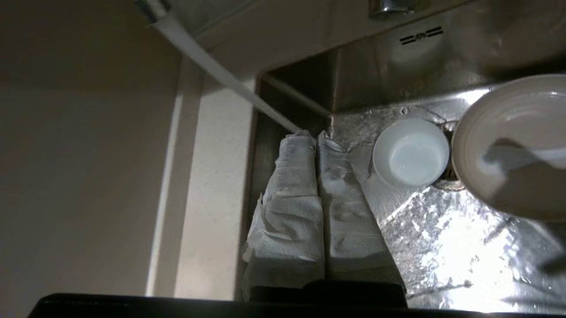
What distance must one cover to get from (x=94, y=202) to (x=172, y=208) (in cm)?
11.8

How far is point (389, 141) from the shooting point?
476 mm

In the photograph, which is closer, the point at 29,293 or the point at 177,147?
the point at 29,293

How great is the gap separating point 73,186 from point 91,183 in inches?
0.89

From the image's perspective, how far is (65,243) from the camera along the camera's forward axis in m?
0.396

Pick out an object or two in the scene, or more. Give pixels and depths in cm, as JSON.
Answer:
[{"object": "bowl", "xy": [411, 153], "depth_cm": 46.3}]

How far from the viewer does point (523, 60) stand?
361mm

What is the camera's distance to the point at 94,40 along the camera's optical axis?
1.433 ft

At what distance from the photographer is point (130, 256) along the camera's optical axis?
1.497 feet

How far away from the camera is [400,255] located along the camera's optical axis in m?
0.455

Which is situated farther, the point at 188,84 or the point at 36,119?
the point at 188,84

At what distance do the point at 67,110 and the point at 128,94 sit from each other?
0.089 metres

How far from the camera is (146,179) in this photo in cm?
48.3

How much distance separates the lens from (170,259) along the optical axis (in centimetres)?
48.9

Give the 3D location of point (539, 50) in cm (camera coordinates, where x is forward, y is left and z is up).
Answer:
(33.7, -30.4, 13.1)

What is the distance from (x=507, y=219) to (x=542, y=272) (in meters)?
0.069

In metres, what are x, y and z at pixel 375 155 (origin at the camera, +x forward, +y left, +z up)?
(0.480, -0.153, 0.008)
